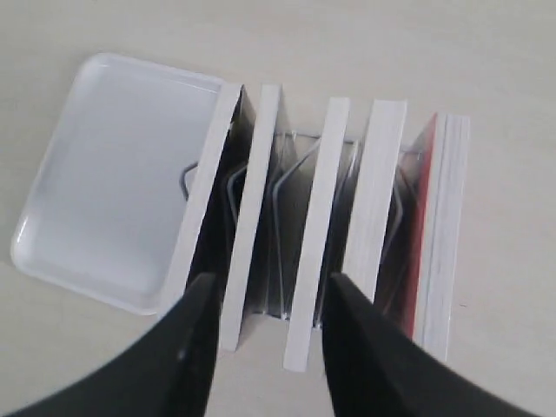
[request] Does the end effector have to travel left to line up with the blue book? Return JSON.
[reply] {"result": false}
[request] Does the end effector have to travel left to line up with the tray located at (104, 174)? Return JSON.
[reply] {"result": true}
[request] How far in front of the tool tip does the tray sit along the gripper's axis, ignoring sideways offset? In cm, please. Return JSON.
[reply] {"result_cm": 34.8}
[request] gripper pushed 6 centimetres where it points... still short of the blue book? Return JSON.
[reply] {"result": true}
